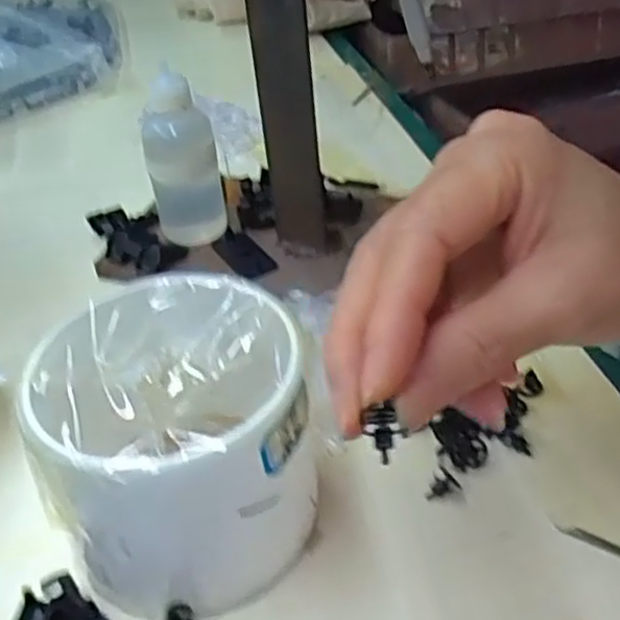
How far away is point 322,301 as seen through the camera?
13.05 inches

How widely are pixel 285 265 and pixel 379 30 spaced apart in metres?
0.38

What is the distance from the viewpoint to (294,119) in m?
0.33

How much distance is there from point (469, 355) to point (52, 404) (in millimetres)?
119

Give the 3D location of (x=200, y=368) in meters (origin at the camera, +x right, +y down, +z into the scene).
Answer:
(-0.034, 0.018, 0.232)

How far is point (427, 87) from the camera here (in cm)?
64.7

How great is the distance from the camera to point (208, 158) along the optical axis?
0.37 meters

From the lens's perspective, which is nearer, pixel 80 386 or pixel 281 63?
pixel 80 386

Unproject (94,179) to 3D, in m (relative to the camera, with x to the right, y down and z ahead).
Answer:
(-0.143, -0.088, 0.486)

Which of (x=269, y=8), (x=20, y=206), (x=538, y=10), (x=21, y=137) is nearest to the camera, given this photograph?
(x=269, y=8)

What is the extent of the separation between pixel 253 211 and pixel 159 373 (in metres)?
0.18

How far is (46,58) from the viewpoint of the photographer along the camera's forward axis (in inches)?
22.16

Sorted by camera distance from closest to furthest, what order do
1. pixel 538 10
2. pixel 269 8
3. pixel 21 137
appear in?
pixel 269 8
pixel 21 137
pixel 538 10

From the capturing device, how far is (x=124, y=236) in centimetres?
37.0

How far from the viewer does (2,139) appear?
0.52 metres

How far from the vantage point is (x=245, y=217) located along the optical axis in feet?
1.29

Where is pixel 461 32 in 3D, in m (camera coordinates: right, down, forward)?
(0.131, -0.238, 0.608)

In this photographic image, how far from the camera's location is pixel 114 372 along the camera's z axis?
0.23m

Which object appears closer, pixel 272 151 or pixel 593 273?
pixel 593 273

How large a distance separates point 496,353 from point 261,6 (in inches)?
7.40

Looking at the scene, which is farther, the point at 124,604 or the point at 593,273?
the point at 124,604

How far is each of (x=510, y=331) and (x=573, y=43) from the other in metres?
0.57

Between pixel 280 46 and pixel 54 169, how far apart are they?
0.23 meters
